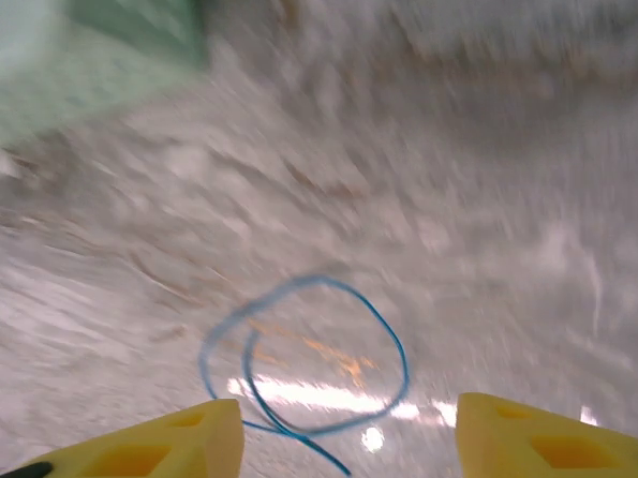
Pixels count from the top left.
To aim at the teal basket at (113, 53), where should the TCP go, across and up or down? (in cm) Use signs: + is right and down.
(-8.2, -7.5)
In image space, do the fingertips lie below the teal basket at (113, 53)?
yes
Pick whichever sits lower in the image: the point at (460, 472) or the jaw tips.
the point at (460, 472)
